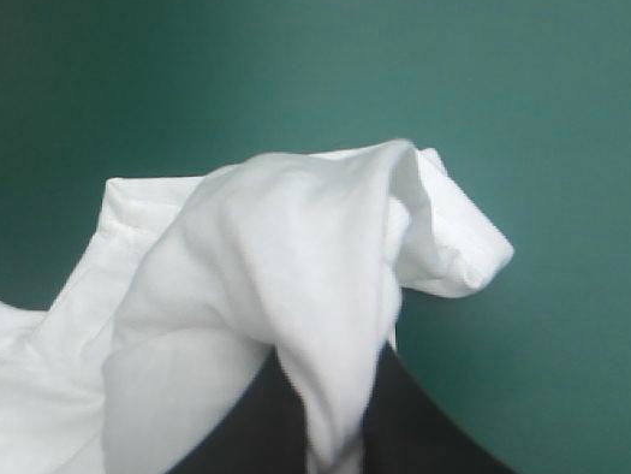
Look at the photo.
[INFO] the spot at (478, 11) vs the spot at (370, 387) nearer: The spot at (370, 387).
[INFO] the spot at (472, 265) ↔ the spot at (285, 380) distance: 114 mm.
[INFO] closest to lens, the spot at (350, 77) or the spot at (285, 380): The spot at (285, 380).
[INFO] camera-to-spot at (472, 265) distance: 194 mm.
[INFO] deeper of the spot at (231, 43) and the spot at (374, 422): The spot at (231, 43).
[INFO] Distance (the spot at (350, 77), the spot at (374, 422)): 165 mm.
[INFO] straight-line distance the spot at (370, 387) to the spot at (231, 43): 175 mm.
